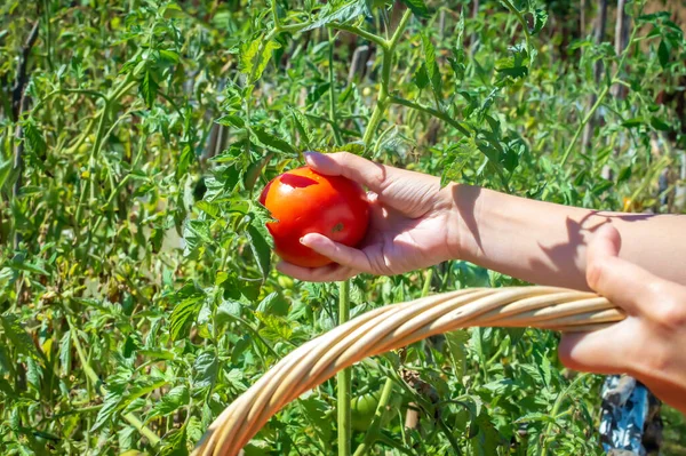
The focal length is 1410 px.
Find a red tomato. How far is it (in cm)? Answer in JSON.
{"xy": [313, 213], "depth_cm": 107.7}
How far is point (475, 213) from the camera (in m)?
1.147
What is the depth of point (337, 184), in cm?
109.4
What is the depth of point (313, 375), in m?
0.953
